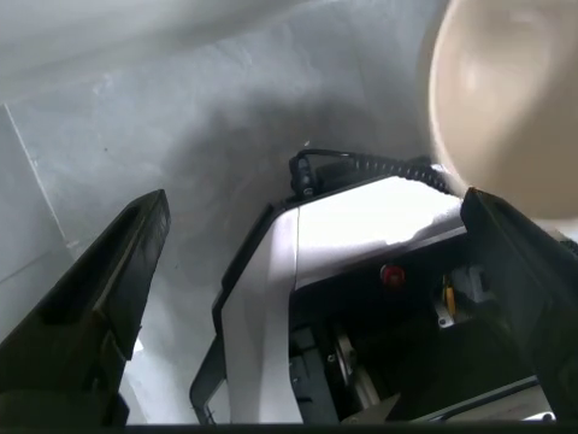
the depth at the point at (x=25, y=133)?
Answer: approx. 23.9 inches
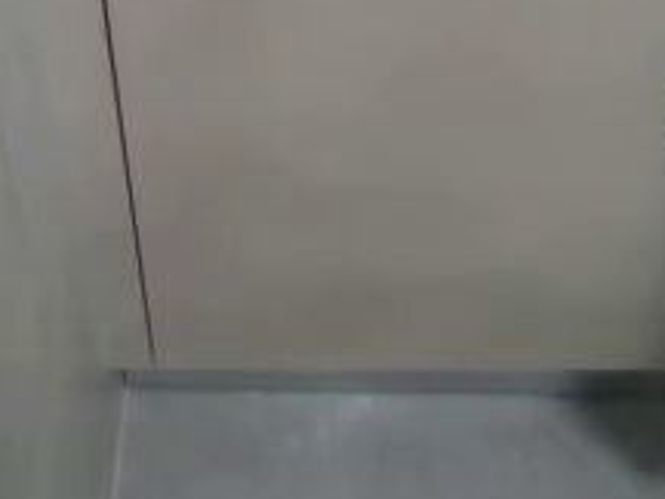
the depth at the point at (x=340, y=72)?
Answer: approx. 20.8 inches
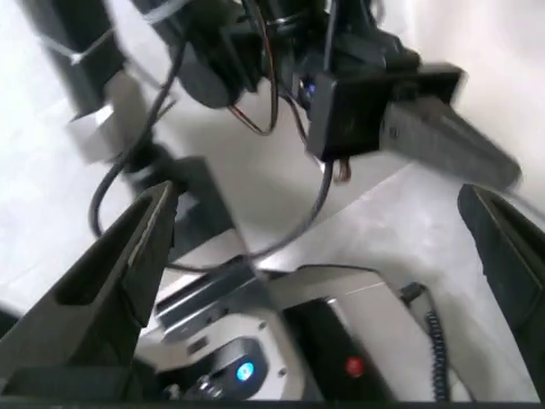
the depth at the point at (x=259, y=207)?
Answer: approx. 37.7 inches
